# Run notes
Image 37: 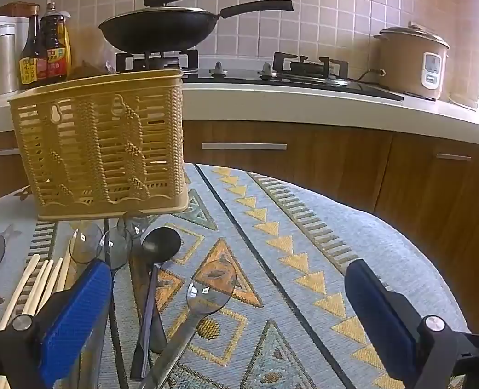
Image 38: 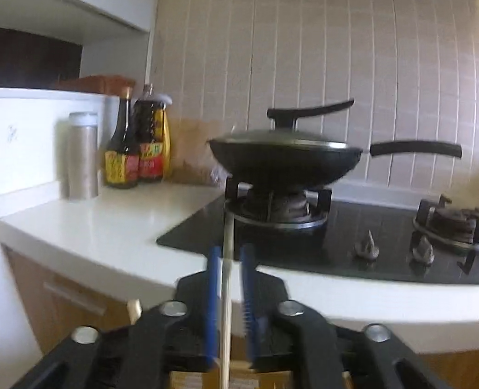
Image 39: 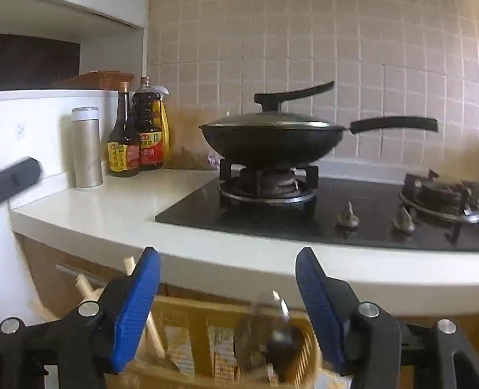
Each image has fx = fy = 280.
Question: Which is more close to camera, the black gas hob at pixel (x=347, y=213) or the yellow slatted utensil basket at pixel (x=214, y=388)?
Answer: the yellow slatted utensil basket

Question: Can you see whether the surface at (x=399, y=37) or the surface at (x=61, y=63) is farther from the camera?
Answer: the surface at (x=61, y=63)

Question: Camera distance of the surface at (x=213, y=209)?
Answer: 51.2 cm

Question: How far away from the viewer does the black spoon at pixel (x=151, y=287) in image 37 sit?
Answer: 20.7 cm

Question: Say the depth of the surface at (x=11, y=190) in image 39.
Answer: 12.4 cm

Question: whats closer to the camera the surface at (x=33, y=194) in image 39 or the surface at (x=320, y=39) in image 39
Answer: the surface at (x=33, y=194) in image 39

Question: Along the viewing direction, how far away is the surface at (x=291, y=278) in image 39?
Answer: 31.7 cm

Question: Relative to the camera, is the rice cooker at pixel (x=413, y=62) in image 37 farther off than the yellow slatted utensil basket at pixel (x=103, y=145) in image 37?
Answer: yes

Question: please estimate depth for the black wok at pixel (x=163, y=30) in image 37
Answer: 53.1 cm

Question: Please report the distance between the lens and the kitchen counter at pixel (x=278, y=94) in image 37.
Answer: 42.2 cm

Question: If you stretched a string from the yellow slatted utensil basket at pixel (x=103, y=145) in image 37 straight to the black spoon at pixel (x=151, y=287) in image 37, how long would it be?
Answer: 14.1 cm

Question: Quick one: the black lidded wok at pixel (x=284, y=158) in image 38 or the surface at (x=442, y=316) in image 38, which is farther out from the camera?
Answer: the black lidded wok at pixel (x=284, y=158) in image 38

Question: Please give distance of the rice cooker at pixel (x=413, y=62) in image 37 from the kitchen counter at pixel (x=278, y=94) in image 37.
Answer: 66.2 cm

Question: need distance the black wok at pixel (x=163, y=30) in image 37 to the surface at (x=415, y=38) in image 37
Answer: 77.1 cm

